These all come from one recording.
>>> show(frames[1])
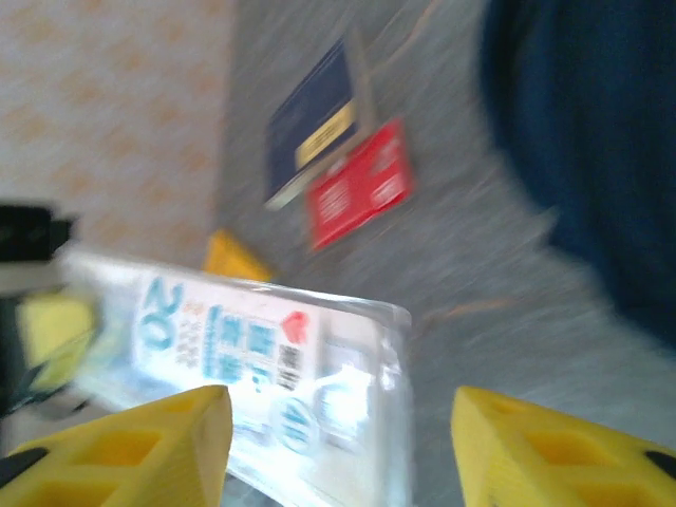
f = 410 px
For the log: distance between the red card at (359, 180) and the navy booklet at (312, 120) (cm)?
Approximately 11.8 centimetres.

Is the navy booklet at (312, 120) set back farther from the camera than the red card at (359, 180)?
Yes.

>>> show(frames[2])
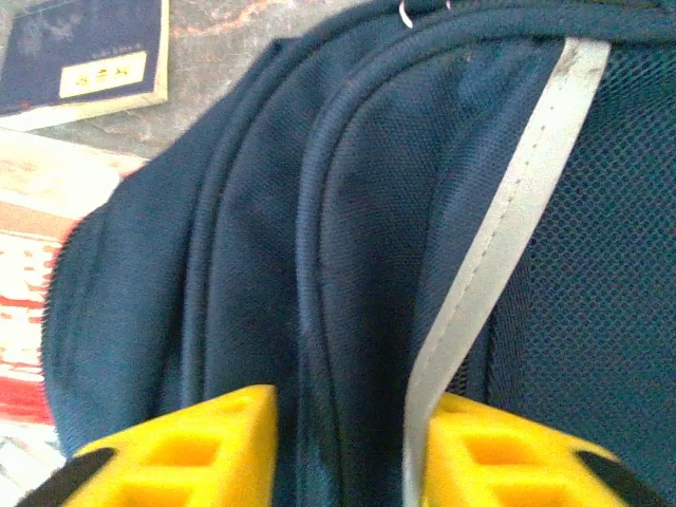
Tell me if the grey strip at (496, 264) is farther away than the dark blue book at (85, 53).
No.

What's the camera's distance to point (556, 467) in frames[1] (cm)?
Approximately 6.0 centimetres.

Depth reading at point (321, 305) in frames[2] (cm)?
Approximately 8.2 centimetres.

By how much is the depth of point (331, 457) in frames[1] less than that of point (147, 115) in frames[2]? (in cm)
24.3 centimetres.

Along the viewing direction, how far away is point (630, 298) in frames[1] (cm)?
Approximately 17.7 centimetres.

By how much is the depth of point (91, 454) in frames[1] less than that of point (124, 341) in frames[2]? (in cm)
3.1 centimetres.

